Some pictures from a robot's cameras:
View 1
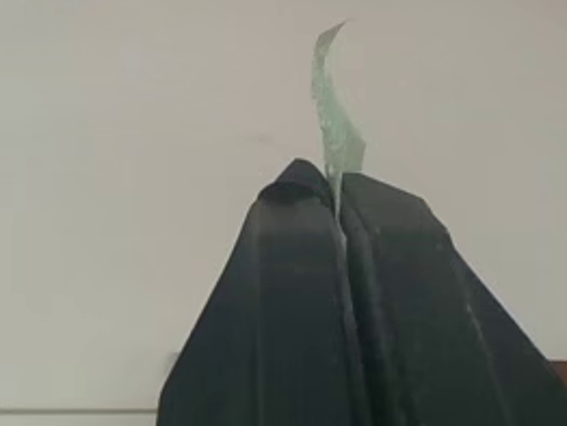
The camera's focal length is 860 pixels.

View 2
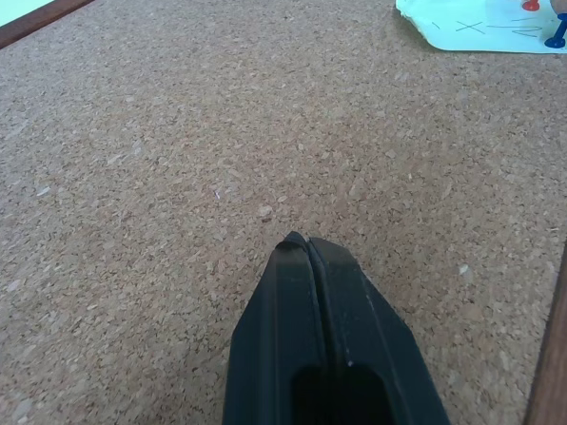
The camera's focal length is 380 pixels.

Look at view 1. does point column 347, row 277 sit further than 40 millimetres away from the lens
Yes.

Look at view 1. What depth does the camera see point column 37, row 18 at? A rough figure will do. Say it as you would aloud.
Four hundred twenty-two millimetres.

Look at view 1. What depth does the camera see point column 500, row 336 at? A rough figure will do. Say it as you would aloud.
Seventy-one millimetres.

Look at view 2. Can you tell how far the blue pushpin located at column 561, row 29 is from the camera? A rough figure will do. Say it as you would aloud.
One hundred sixty-two millimetres.

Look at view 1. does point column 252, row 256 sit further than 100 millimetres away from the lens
No.

